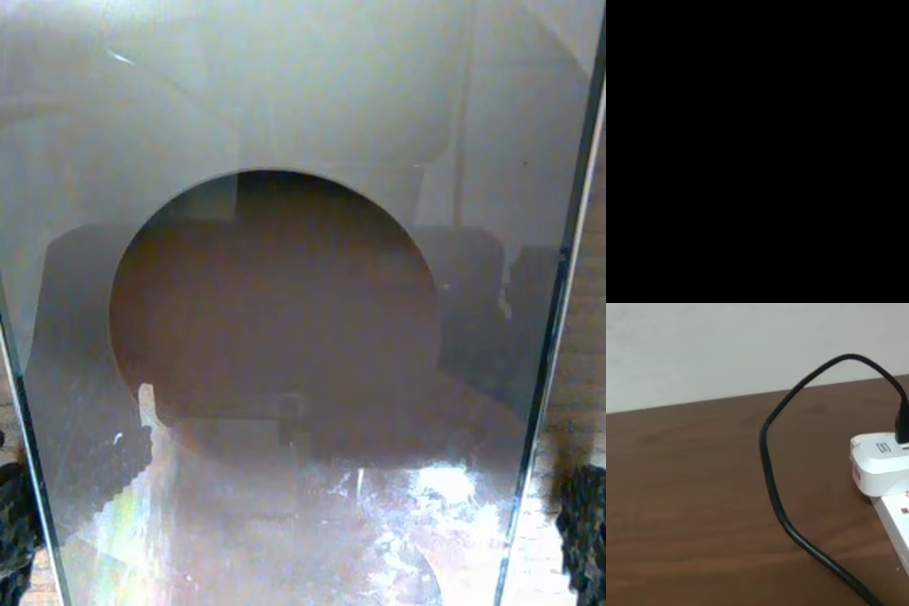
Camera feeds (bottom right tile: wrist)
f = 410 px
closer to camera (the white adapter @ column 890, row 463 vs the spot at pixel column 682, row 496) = white adapter @ column 890, row 463
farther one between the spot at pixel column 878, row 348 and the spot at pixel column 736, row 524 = spot at pixel column 878, row 348
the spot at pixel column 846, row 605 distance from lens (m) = 0.283
